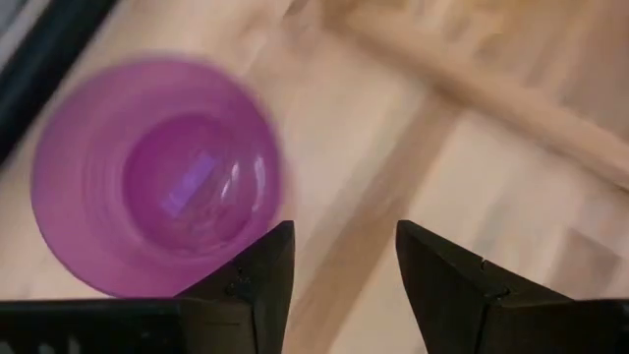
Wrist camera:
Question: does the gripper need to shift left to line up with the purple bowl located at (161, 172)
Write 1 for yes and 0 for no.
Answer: 1

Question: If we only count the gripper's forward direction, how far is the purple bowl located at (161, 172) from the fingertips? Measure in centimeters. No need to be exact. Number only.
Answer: 8

